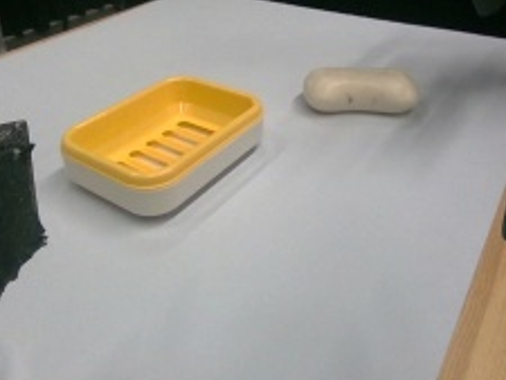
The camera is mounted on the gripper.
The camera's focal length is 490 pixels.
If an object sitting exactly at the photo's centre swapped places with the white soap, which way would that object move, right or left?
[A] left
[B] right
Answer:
B
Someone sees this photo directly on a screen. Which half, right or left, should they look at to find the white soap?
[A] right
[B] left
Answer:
A
